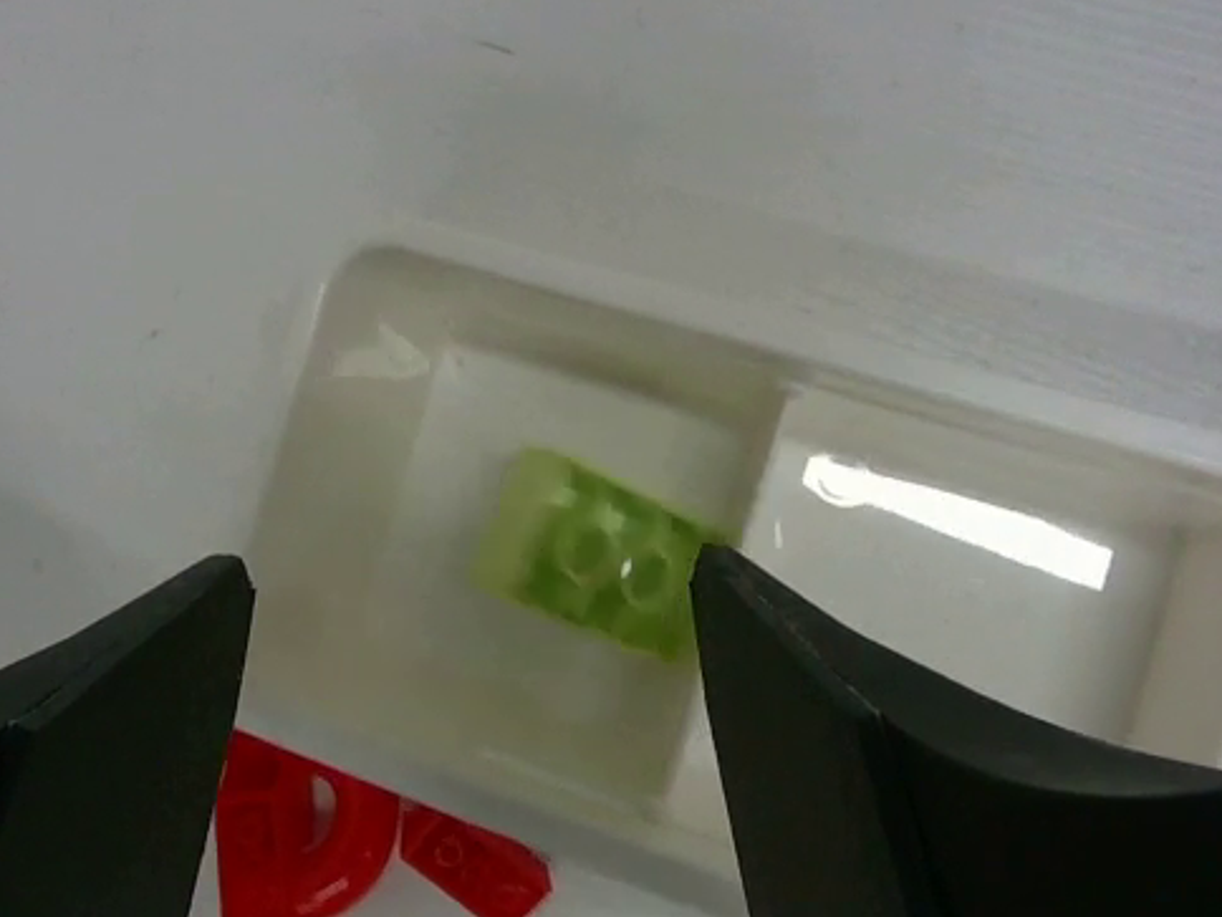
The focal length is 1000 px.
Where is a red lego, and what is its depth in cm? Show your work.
Location: (496, 877)
Edges: (407, 809), (533, 906)
Apparent size = sqrt((533 - 407)^2 + (906 - 809)^2) = 159 px
Physical size: about 3.5 cm
Depth = focal length * physical size / apparent size = 1000 * 3.5 / 159 = 22.0 cm
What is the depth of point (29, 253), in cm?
27.0
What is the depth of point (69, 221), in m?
0.269
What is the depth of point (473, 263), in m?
0.180
